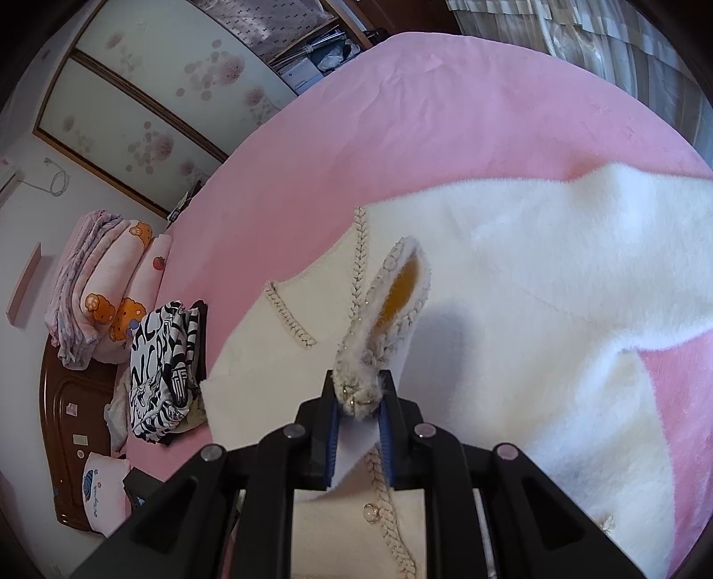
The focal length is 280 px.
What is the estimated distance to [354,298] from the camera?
310 millimetres

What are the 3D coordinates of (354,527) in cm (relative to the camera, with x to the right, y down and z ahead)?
(-0.3, 22.7, 21.5)

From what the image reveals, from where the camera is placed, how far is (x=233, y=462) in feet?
0.21

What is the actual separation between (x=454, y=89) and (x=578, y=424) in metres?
0.55

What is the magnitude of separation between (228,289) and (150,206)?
2.02 meters

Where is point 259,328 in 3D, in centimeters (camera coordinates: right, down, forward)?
(-14.9, 3.2, 39.4)

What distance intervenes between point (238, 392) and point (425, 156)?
449 millimetres

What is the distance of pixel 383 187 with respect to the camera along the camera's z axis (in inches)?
14.26

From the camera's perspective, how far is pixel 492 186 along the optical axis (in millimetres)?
251

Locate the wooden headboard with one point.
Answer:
(67,437)

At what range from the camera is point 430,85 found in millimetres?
413

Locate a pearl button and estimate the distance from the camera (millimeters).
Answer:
(371, 512), 213 millimeters

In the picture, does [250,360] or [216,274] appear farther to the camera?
[216,274]

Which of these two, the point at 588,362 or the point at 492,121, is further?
the point at 492,121

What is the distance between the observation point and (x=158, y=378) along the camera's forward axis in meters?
0.43

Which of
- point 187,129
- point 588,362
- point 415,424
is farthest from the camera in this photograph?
point 187,129

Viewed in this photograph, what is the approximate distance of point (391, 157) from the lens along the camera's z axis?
1.250 feet

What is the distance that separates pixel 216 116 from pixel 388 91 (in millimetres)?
1577

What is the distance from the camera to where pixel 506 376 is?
0.643 ft
